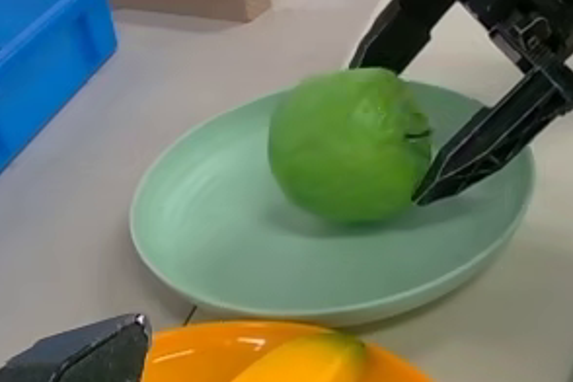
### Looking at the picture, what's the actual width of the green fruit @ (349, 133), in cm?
7.1 cm.

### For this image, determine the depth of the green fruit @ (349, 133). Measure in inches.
12.8 in.

